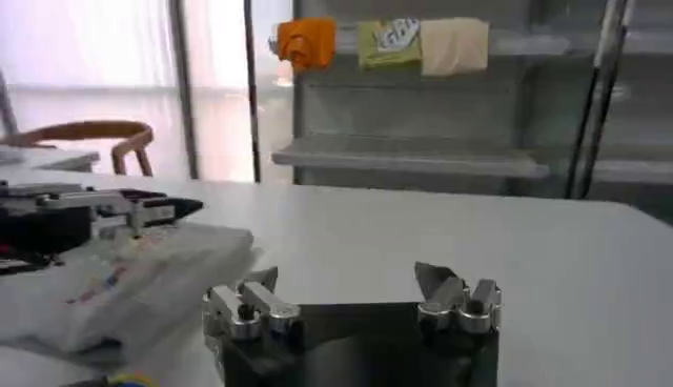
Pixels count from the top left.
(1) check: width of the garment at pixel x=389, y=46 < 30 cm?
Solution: yes
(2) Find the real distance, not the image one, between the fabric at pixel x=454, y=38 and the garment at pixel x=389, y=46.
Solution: Approximately 19.2 cm.
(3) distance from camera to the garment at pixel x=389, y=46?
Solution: I'd say 105.1 cm.
